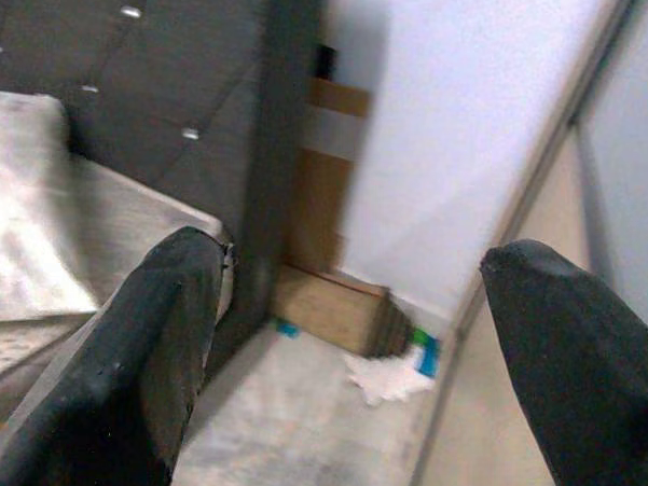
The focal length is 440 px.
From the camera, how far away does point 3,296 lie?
545 mm

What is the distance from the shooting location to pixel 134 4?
0.76 metres

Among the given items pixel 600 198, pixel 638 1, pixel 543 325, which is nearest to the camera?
pixel 543 325

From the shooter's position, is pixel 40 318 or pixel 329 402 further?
pixel 329 402

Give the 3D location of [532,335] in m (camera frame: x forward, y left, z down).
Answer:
(0.081, -0.038, 0.017)

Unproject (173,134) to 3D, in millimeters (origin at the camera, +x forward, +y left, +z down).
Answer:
(847, 294, -211)

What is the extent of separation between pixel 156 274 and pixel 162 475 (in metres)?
0.03

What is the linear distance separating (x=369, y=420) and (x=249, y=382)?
29.5 centimetres

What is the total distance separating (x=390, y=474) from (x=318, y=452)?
157 millimetres

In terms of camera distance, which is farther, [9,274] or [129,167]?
[129,167]

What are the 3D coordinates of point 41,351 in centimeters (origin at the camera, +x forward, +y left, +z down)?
(57.8, 37.2, 14.3)

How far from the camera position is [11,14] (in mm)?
905

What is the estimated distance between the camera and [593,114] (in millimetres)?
714

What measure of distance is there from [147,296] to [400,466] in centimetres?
102.0

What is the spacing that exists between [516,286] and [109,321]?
0.239 feet

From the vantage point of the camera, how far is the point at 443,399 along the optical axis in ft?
3.23

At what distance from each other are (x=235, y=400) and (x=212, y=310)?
3.281 feet

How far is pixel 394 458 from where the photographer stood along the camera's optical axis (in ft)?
3.17

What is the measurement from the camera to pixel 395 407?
1.07 metres

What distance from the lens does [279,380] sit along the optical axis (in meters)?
1.08

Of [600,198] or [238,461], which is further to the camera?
[238,461]

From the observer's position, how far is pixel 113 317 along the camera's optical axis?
6.4cm

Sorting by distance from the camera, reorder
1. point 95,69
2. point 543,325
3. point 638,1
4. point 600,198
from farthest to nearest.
point 95,69
point 638,1
point 600,198
point 543,325
